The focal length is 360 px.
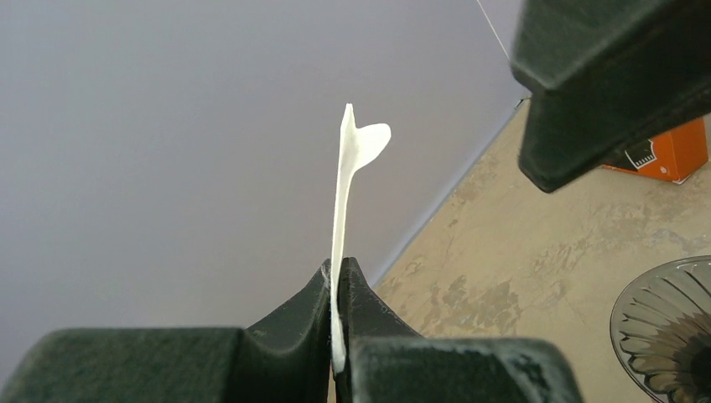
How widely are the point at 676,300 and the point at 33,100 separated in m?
0.74

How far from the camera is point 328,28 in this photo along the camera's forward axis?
26.88 inches

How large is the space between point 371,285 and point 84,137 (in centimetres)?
57.6

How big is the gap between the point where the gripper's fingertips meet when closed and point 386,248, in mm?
672

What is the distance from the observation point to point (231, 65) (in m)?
0.61

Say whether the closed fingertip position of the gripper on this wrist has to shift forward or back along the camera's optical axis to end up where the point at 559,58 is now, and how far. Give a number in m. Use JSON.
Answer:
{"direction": "back", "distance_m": 0.086}

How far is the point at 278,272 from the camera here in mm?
701

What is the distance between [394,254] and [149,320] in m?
0.49

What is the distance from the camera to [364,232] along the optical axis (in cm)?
78.1

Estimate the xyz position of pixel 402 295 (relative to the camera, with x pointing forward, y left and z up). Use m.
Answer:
(0.701, -0.080, -0.175)

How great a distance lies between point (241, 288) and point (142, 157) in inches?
11.06

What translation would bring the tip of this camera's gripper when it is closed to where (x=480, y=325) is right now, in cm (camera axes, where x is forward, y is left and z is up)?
(39.4, -18.9, -15.6)

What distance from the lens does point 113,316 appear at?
58.2cm

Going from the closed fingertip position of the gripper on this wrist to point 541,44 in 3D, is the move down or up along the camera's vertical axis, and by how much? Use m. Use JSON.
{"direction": "up", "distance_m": 0.054}

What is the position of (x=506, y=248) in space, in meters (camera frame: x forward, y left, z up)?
(0.617, -0.249, -0.074)

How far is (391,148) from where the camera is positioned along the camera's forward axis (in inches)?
30.97

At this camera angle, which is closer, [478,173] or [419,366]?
[419,366]

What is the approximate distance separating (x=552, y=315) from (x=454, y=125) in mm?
508

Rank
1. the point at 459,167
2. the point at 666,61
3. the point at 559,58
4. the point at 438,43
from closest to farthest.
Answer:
the point at 559,58 → the point at 666,61 → the point at 438,43 → the point at 459,167

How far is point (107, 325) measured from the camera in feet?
1.91

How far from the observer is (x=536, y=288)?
525 millimetres

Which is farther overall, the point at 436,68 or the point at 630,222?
the point at 436,68

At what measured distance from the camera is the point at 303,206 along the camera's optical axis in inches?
27.90

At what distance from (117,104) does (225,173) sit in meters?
0.19

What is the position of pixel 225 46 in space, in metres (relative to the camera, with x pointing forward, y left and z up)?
(0.598, 0.227, 0.264)

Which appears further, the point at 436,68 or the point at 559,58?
the point at 436,68

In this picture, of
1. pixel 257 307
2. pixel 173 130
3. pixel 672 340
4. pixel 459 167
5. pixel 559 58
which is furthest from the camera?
pixel 459 167
